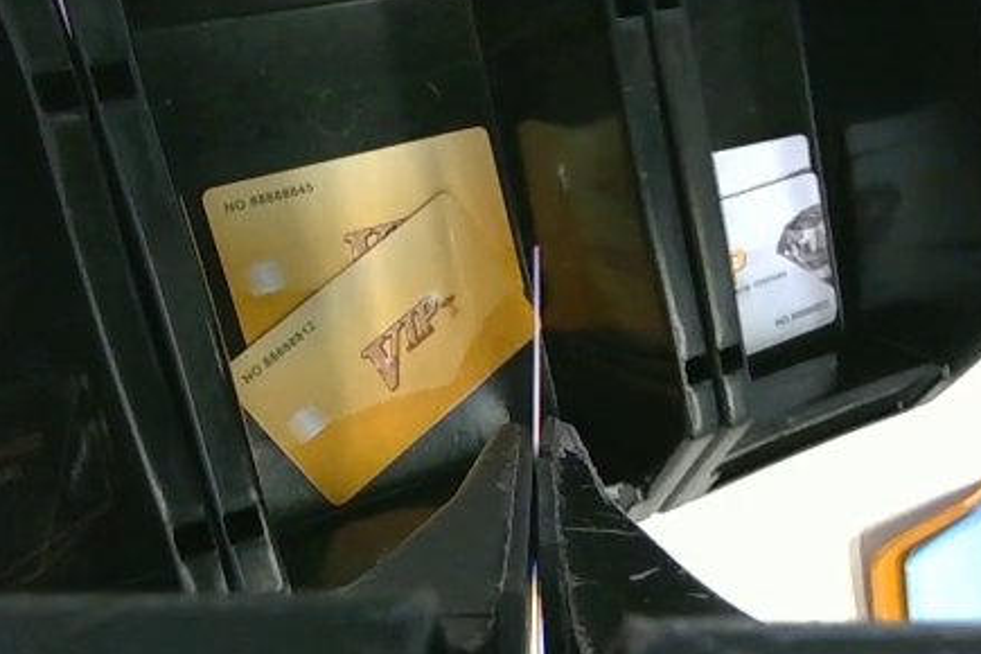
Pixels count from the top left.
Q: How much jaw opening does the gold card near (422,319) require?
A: 2.1 inches.
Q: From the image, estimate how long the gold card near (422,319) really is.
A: 3.6 inches.
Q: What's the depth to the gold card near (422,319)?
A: 10.4 inches.
